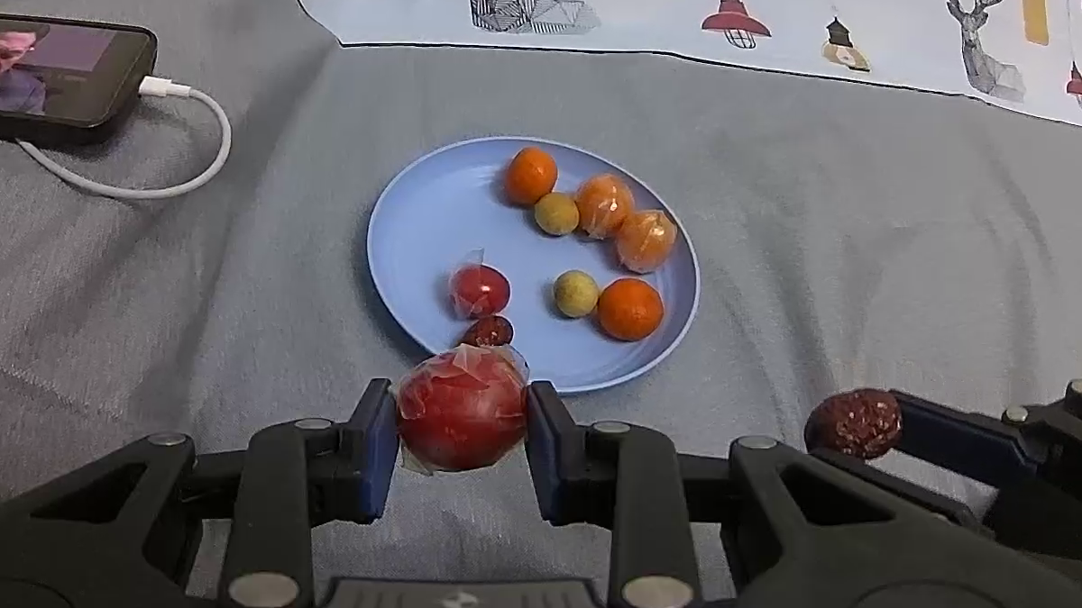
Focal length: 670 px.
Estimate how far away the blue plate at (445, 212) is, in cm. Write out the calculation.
Actual size ≈ 19.8 cm
Opposite edges: (373, 210), (696, 310)
Size in pixels = √((696 − 373)² + (310 − 210)²) = 338 px
Distance from the camera = focal length × actual size ÷ size in pixels = 670 × 19.8 ÷ 338 = 39.2 cm
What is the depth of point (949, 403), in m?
0.347
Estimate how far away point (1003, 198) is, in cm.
50.1
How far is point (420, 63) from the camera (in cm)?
55.2
